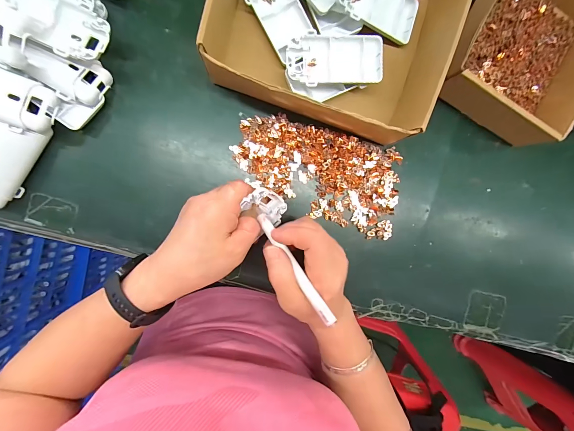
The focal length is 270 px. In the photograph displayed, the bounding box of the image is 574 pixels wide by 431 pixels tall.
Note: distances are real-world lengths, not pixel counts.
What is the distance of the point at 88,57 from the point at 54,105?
5.6 centimetres

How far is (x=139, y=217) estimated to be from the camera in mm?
288

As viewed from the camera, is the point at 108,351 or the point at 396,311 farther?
the point at 396,311

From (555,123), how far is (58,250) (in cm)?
78.0

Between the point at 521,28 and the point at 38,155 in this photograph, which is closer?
the point at 38,155

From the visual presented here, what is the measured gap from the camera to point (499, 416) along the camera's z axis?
1145 millimetres

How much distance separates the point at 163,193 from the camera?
290 millimetres

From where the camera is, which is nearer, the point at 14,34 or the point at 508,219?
the point at 14,34

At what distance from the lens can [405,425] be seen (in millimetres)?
302

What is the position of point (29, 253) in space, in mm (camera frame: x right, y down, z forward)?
(-431, 64, 460)

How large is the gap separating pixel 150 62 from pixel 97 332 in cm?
26.4

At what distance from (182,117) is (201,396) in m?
0.259

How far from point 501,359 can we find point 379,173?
41.53 inches

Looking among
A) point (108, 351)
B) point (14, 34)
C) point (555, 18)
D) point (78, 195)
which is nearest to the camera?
point (14, 34)

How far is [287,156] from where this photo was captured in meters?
0.296

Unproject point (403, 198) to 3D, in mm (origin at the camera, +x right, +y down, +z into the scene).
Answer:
(135, -19, 318)

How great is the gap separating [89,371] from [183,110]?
0.857 feet

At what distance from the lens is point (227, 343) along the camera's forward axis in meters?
0.313

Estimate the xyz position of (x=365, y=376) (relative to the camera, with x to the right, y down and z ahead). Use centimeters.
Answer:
(8.4, 17.3, 29.4)

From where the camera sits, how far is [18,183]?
267 mm

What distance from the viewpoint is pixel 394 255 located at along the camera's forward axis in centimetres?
32.3

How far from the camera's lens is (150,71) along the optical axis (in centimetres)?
28.1

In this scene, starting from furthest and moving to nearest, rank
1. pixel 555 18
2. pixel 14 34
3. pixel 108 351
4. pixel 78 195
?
pixel 555 18 → pixel 78 195 → pixel 108 351 → pixel 14 34
